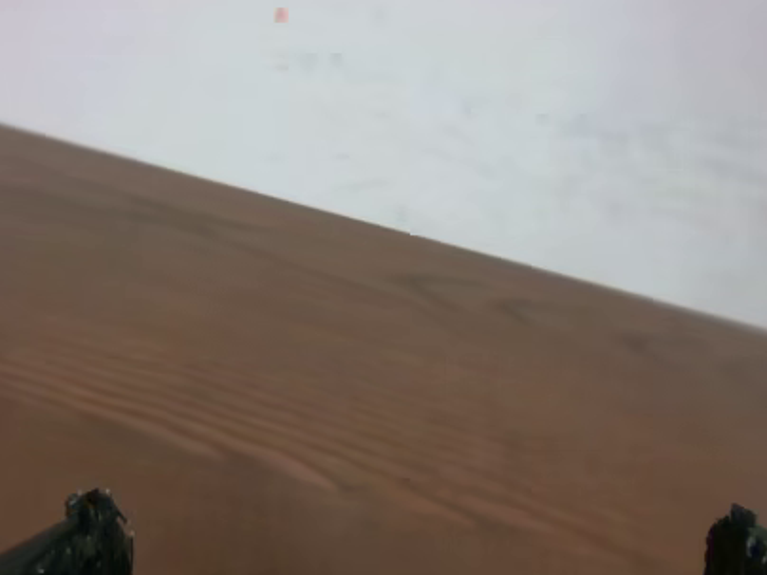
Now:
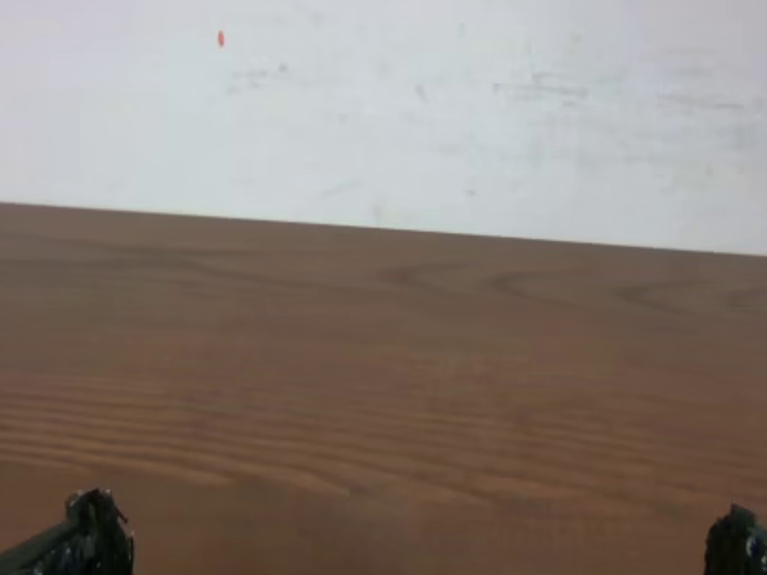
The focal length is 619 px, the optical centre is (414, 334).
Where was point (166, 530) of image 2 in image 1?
[148, 493]
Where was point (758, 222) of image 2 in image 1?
[764, 297]
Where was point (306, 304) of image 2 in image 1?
[316, 293]
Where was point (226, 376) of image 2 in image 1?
[228, 350]
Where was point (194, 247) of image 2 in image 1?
[212, 214]
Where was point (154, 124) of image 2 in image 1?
[196, 85]
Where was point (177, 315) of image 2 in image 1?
[187, 279]
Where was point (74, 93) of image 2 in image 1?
[122, 39]
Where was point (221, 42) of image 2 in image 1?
[277, 19]
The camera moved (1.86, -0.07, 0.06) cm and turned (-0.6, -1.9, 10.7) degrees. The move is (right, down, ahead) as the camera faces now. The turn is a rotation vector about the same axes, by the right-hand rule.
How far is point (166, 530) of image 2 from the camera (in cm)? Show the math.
Same point in image 1: (148, 493)
Lens distortion: small
Corrected for the turn = (148, 493) rotated by (0.6, 1.9, -10.7) degrees = (205, 528)
Parallax in x = 205 - 166 = 39 px
Pixels from centre = 205 - 414 = -209 px
Depth = (focal length * move right - pixels from centre * move ahead) / parallax = (619 * 1.86 - (-209) * 0.06) / 39 = (1151.34 - (-12.54)) / 39 = 1163.88 / 39 = 29.8 cm
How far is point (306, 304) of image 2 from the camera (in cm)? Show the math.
Same point in image 1: (316, 293)
Lens distortion: small
Corrected for the turn = (316, 293) rotated by (0.6, 1.9, -10.7) degrees = (330, 304)
Parallax in x = 330 - 306 = 24 px
Pixels from centre = 330 - 414 = -84 px
Depth = (focal length * move right - pixels from centre * move ahead) / parallax = (619 * 1.86 - (-84) * 0.06) / 24 = (1151.34 - (-5.04)) / 24 = 1156.38 / 24 = 48.2 cm
